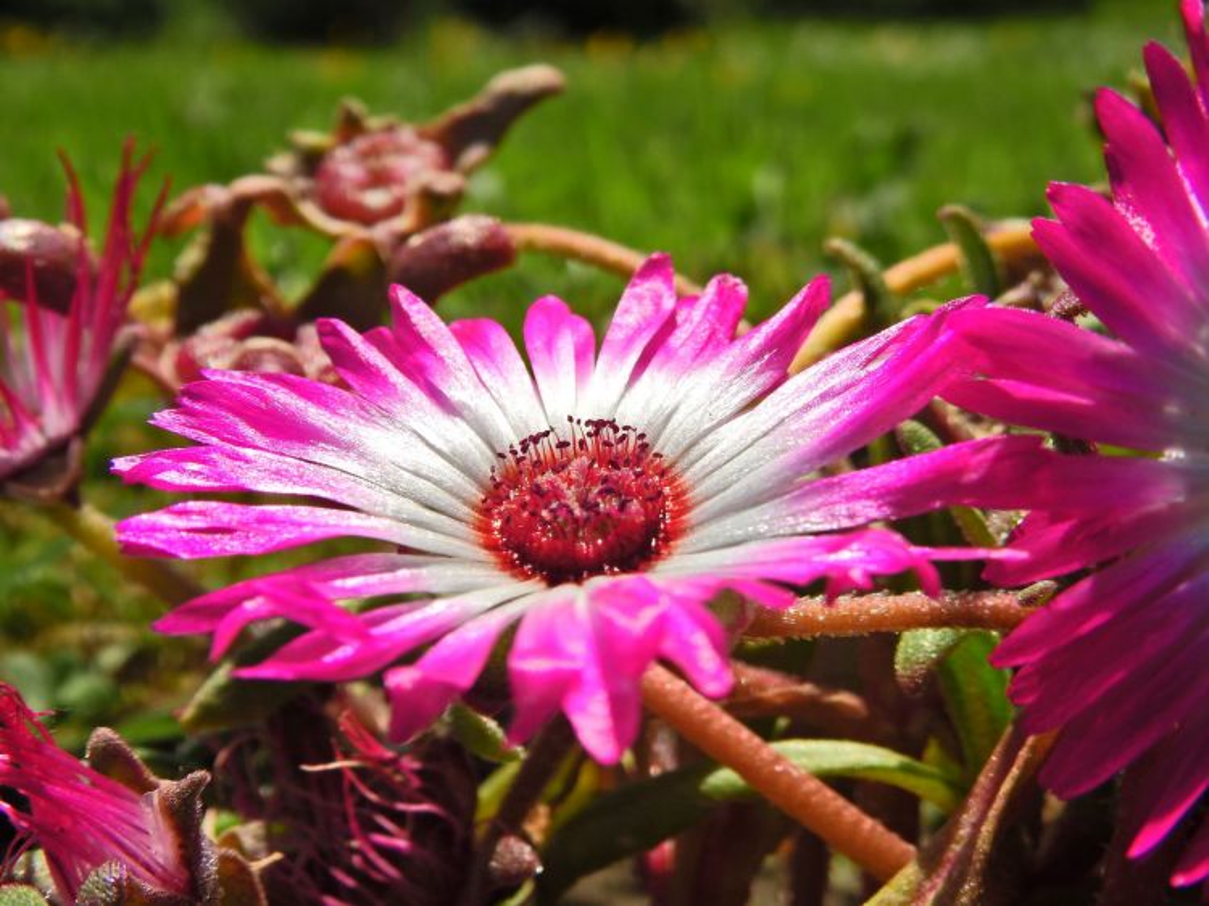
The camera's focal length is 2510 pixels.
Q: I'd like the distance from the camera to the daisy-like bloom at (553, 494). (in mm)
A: 117
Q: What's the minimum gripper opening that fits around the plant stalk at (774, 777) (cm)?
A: 0.2
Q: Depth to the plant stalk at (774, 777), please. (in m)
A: 0.117
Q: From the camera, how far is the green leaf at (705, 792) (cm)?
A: 12.5
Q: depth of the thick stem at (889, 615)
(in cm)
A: 10.9
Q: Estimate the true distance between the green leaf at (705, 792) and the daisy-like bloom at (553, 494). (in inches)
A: 0.7
